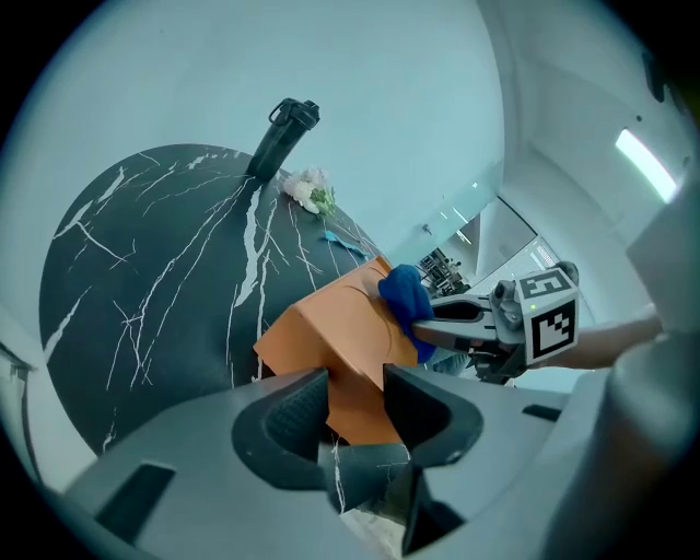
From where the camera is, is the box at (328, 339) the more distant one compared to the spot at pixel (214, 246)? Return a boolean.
false
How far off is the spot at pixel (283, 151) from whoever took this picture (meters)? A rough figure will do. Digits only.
0.31
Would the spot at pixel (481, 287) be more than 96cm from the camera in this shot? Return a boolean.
true
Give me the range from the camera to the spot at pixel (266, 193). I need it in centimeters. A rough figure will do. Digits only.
32
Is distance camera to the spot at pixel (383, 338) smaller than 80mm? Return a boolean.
false
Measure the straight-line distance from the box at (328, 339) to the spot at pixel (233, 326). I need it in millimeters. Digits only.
93
